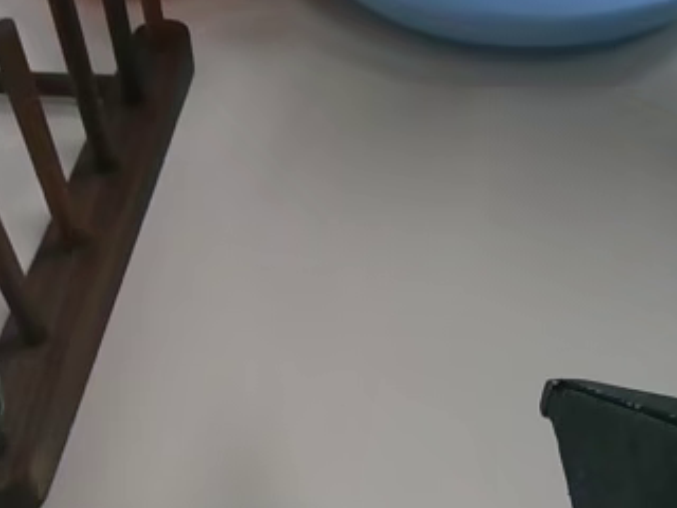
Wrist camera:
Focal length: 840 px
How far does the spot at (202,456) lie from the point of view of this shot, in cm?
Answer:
approx. 22.3 cm
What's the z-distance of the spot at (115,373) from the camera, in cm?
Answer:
approx. 24.2 cm
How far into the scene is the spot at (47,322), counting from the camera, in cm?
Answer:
approx. 23.1 cm
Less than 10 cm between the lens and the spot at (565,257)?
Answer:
no
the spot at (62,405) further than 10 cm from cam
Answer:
yes
